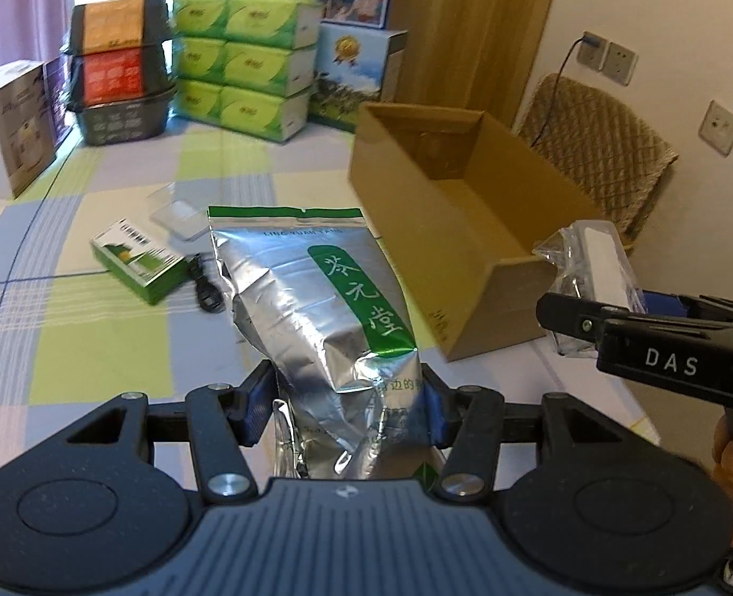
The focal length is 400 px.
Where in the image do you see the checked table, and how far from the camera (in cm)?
(60,339), 30.8 cm

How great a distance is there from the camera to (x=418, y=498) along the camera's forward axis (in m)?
0.060

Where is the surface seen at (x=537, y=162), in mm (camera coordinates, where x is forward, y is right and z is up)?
(482, 232, 178)

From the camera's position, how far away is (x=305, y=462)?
0.127m

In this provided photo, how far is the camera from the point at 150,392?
0.301 meters

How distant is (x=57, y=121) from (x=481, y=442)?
0.774 m

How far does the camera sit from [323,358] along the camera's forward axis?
0.126 metres

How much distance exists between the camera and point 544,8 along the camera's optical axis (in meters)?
0.775

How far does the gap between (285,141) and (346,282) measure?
57.7 cm

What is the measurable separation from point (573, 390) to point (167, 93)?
2.387 ft

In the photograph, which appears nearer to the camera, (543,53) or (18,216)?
(18,216)

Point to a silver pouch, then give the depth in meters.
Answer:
(316, 301), 0.136 meters

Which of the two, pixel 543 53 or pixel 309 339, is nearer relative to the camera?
pixel 309 339

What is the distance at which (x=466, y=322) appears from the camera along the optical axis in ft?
1.115

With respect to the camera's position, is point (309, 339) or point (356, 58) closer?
point (309, 339)

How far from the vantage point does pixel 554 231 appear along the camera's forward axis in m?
0.477

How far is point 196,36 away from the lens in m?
0.535

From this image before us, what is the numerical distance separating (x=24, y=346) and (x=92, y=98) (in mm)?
426

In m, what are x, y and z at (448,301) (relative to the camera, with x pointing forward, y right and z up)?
(0.364, 0.075, -0.003)
